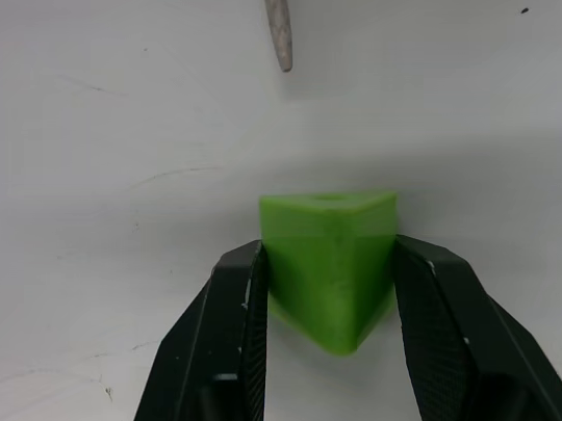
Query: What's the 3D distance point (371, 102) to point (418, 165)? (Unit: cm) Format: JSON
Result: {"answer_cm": 1.9}
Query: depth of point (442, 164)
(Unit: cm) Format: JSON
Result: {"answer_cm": 9.5}
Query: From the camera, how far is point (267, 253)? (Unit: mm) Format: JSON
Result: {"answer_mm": 93}
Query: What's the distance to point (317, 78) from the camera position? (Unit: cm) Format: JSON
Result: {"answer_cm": 9.7}
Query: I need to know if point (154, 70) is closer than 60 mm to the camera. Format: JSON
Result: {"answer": false}
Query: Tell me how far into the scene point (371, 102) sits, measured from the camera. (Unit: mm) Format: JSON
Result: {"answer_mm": 96}
